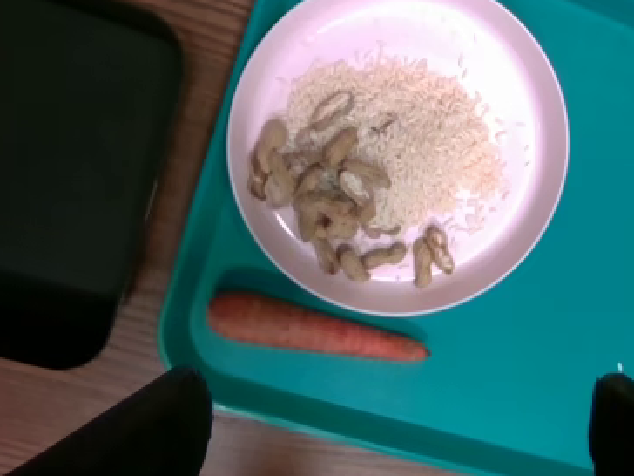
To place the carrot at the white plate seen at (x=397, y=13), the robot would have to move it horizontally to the right in the image.
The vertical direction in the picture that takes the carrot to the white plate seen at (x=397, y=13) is up.
